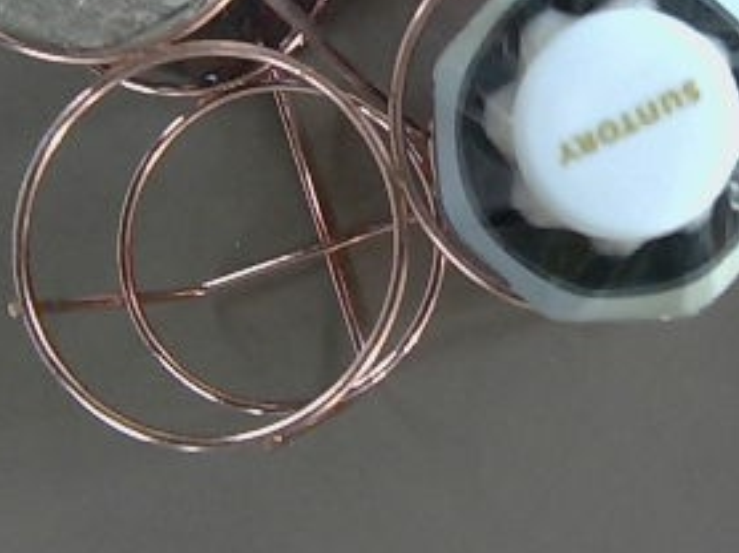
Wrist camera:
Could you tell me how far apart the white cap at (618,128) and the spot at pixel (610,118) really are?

The distance is about 2 millimeters.

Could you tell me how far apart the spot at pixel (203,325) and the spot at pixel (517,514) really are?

The distance is about 111 millimeters.

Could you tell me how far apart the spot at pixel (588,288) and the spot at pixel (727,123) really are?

The distance is about 34 millimeters.

